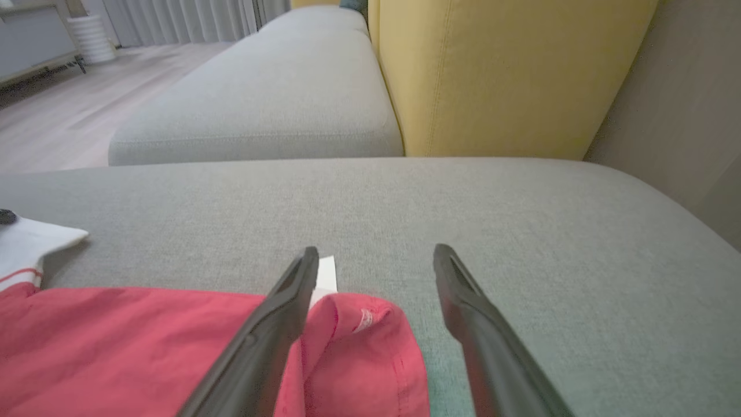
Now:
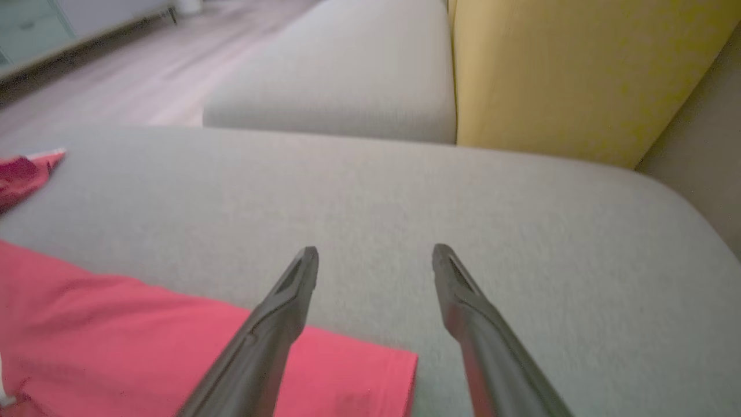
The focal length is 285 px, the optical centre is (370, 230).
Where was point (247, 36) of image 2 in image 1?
[167, 79]
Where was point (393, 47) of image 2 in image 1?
[326, 70]
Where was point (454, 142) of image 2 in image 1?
[403, 155]
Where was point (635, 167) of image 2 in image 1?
[583, 158]
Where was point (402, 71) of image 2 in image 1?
[338, 91]
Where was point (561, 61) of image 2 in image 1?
[503, 60]
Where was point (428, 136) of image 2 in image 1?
[377, 153]
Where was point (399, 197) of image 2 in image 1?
[364, 216]
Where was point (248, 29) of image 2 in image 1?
[168, 73]
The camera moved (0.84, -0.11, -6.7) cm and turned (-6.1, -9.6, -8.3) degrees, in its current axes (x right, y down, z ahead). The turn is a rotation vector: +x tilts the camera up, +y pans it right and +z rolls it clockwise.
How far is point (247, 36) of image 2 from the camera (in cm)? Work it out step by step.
Match in image 1: (167, 79)
Lens distortion: small
Without the rotation = (167, 79) rotated by (6.1, 9.6, 8.3) degrees = (246, 30)
Shift in y = 30 − 36 = -6 px, too small to triangulate
Depth ≈ 213.4 cm
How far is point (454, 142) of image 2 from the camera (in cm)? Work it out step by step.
Match in image 1: (403, 155)
Lens distortion: small
Without the rotation = (403, 155) rotated by (6.1, 9.6, 8.3) degrees = (469, 128)
Shift in x = 469 − 454 = 15 px
Pixels from centre = 469 − 370 = 99 px
Depth = (focal length × move right − pixels from centre × move ahead) / shift = (285 × 0.84 − 99 × (-6.7)) / 15 = (239.4 − (-663.3)) / 15 = 902.7 / 15 = 60.2 cm
